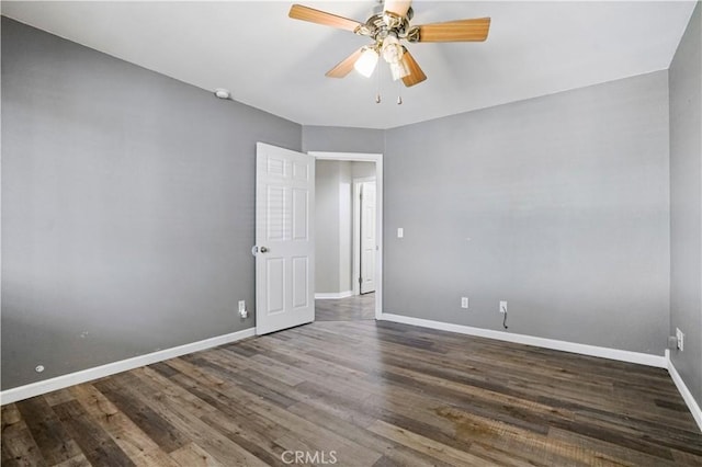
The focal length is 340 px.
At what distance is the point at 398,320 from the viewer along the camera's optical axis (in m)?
4.24

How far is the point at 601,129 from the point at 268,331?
3.78m

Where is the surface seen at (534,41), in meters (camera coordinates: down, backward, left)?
(-1.34, -2.35, -1.28)

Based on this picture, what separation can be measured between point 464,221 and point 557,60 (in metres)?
1.72

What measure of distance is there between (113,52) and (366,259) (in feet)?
15.4

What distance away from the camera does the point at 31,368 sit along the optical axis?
2252 millimetres

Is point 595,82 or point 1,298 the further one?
point 595,82

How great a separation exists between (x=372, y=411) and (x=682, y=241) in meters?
2.44

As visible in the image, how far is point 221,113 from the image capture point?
3.38 meters

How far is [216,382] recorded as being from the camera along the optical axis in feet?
8.14

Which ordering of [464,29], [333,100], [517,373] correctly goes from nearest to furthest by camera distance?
[464,29] → [517,373] → [333,100]

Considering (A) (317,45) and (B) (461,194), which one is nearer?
(A) (317,45)

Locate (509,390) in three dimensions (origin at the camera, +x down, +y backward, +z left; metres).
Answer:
(1.09, -2.35, -1.10)

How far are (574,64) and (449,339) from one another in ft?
8.83

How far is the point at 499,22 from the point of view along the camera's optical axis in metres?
2.14

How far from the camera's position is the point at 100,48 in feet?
8.33

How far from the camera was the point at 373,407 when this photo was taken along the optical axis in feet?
6.91

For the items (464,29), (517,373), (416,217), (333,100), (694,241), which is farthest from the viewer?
(416,217)

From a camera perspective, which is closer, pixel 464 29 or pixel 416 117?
pixel 464 29

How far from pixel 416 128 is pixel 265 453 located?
3641mm

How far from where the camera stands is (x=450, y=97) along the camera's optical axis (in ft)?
11.0

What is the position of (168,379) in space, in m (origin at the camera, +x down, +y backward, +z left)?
(1.09, -2.52, 1.36)

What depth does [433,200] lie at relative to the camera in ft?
13.2
